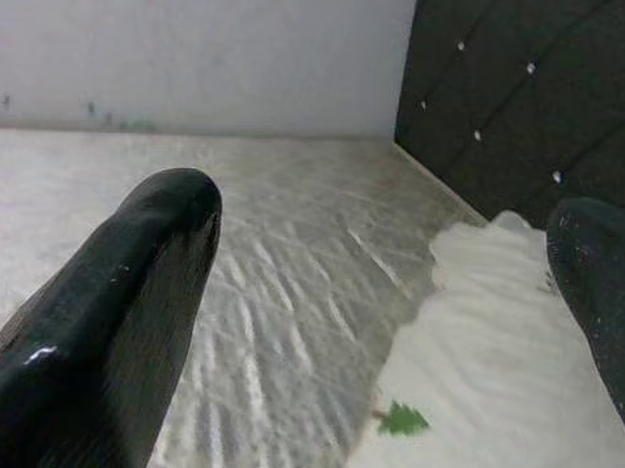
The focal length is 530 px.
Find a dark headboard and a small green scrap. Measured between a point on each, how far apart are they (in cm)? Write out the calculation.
Dark headboard: pixel (536, 129), depth ~ 104.4 cm
Small green scrap: pixel (403, 421), depth ~ 48.8 cm
Difference across the image ~ 44.5 cm
Depth difference = 104.4 - 48.8 = 55.6 cm
Total distance = sqrt(difference across the image**2 + depth difference**2) = sqrt(44.5**2 + 55.6**2) = 71.2 cm
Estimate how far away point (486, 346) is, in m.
0.55
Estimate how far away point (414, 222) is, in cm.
114.3
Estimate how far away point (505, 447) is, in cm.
44.9
